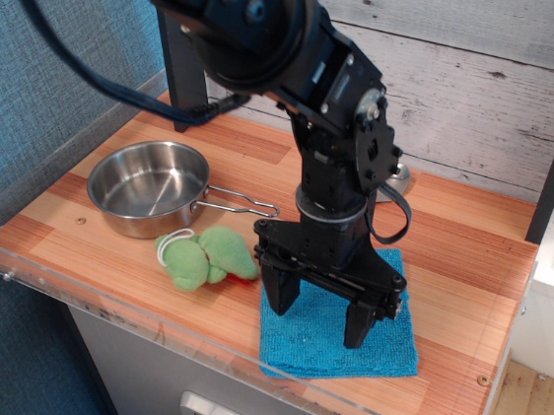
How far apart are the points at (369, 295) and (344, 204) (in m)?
0.068
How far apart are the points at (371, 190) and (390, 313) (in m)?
0.084
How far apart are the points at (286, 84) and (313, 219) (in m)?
0.102
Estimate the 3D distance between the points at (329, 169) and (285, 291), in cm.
12.2
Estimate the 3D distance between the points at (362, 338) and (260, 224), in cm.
9.6
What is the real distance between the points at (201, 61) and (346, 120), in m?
0.074
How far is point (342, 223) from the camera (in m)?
0.319
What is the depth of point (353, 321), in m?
0.366
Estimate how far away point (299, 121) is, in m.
0.306
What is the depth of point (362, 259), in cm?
35.9
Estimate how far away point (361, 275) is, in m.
0.350
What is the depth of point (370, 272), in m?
0.352
